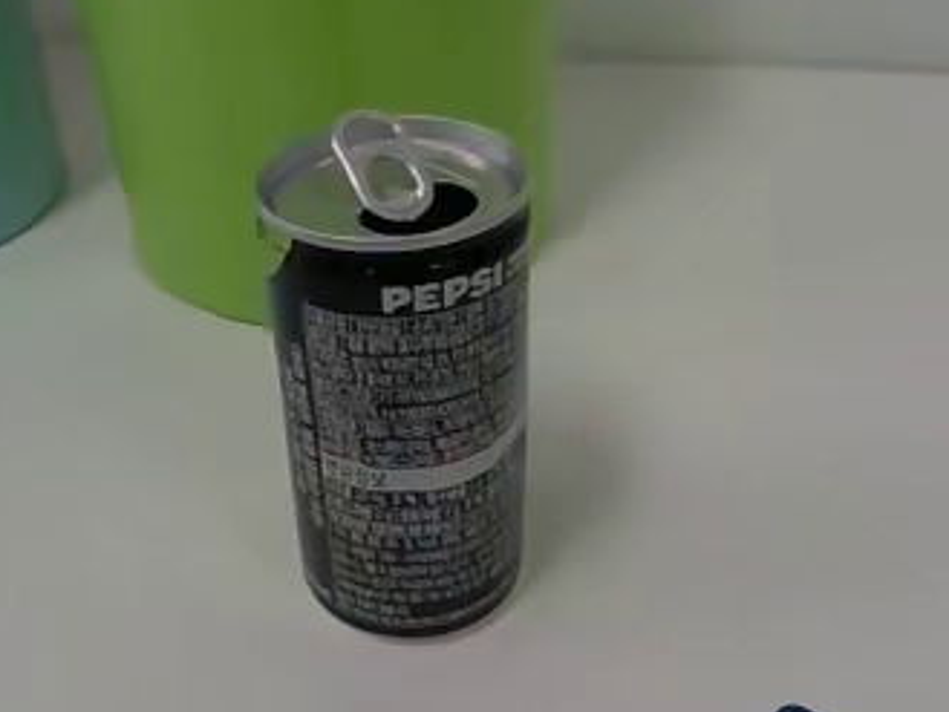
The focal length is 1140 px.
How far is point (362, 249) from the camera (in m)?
0.19
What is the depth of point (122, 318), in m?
0.37
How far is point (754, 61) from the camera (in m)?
0.50
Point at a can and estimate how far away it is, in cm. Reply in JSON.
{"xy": [396, 286], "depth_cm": 19.7}
